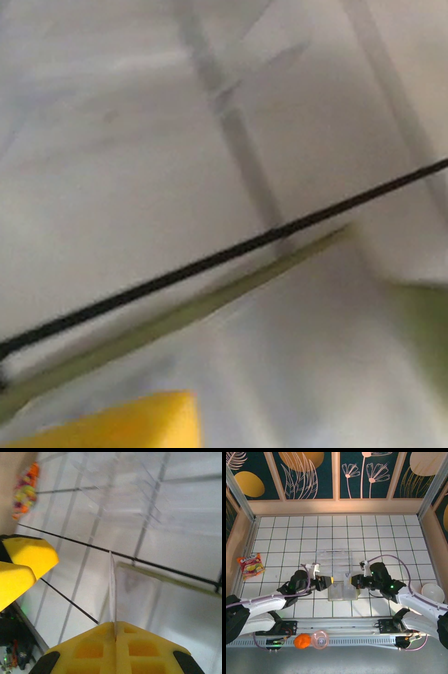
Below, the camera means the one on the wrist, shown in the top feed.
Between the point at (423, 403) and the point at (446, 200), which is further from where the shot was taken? the point at (446, 200)
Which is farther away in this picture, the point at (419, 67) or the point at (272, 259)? the point at (419, 67)
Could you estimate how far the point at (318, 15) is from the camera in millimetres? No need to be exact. about 293 millimetres
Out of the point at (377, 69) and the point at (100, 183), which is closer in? the point at (100, 183)
